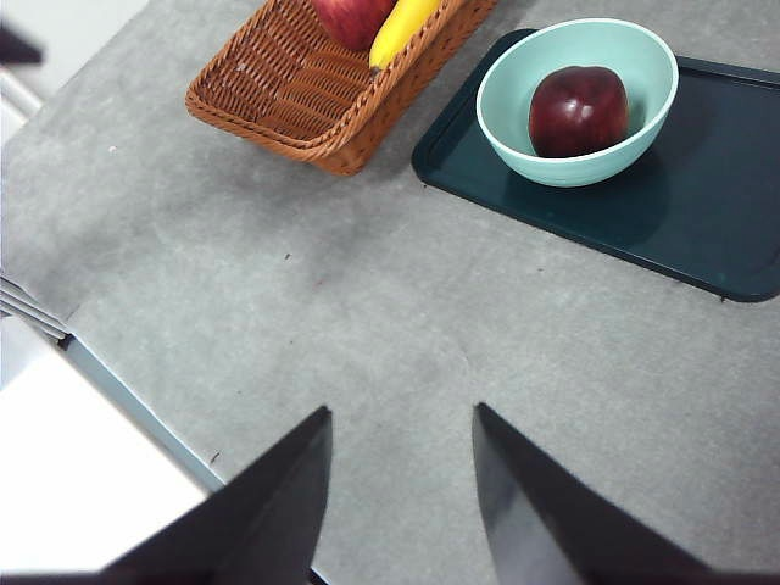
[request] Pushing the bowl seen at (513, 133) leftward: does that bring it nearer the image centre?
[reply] yes
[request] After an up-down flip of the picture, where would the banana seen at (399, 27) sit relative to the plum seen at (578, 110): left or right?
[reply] left
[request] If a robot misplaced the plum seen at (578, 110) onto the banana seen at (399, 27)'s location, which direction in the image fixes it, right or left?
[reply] right
